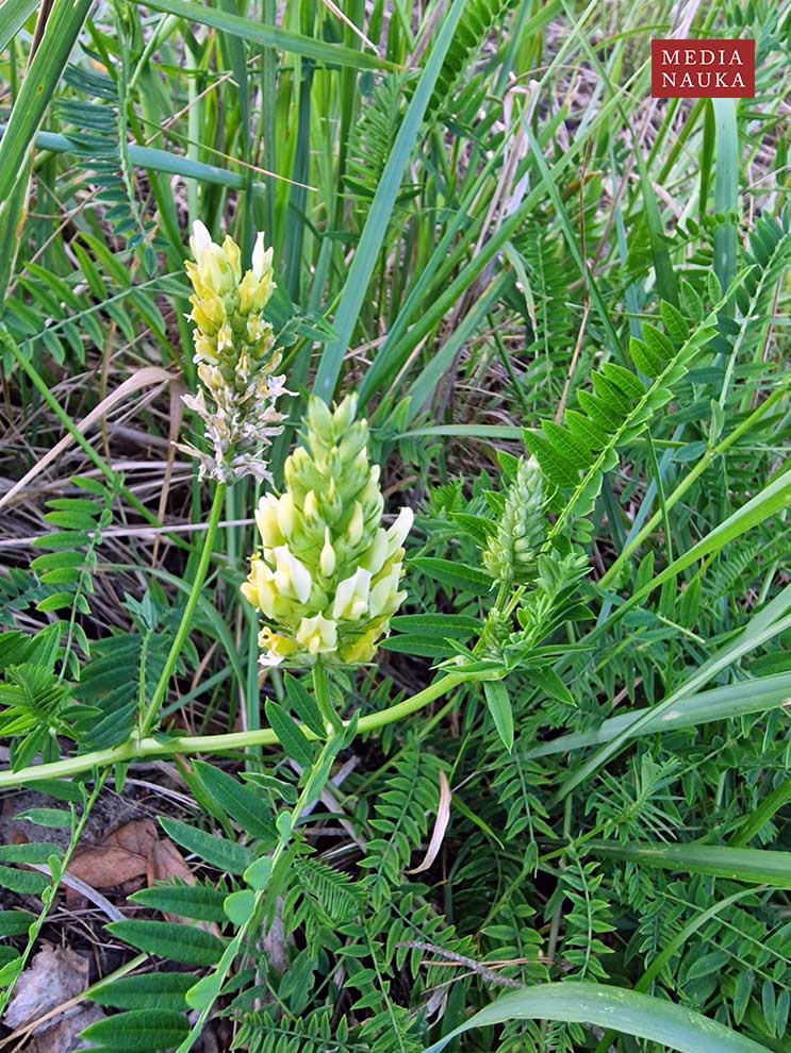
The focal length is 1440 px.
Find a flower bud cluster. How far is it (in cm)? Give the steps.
Location: (327, 550)
Opposite edges: (312, 663), (344, 399)
Size in the image = sqrt((344 - 312)**2 + (663 - 399)**2) = 266 px
Actual size ~ 7.2 cm
Depth = focal length * actual size / size in the image = 1440 * 7.2 / 266 = 39.0 cm
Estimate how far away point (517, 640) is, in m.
0.443
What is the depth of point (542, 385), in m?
0.627
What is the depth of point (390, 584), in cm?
39.4
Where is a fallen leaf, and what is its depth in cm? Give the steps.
Location: (438, 826)
Opposite edges: (418, 873), (444, 772)
Size in the image = sqrt((444 - 418)**2 + (873 - 772)**2) = 104 px
Actual size ~ 3.7 cm
Depth = focal length * actual size / size in the image = 1440 * 3.7 / 104 = 51.2 cm
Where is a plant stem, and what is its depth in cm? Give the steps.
Location: (186, 615)
Opposite edges: (146, 734), (223, 483)
Size in the image = sqrt((223 - 146)**2 + (734 - 483)**2) = 263 px
Actual size ~ 8.5 cm
Depth = focal length * actual size / size in the image = 1440 * 8.5 / 263 = 46.5 cm
